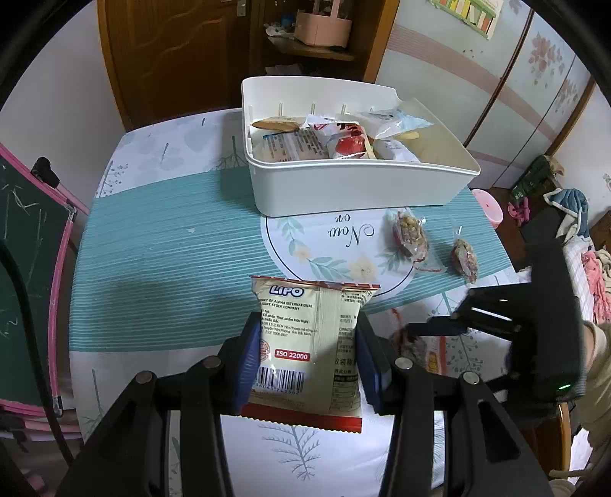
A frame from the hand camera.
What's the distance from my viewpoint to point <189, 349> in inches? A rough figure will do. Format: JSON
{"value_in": 8}
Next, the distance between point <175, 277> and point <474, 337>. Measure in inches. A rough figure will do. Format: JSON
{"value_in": 14}
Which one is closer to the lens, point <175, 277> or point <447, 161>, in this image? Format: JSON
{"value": "point <175, 277>"}
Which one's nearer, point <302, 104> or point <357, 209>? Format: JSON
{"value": "point <357, 209>"}
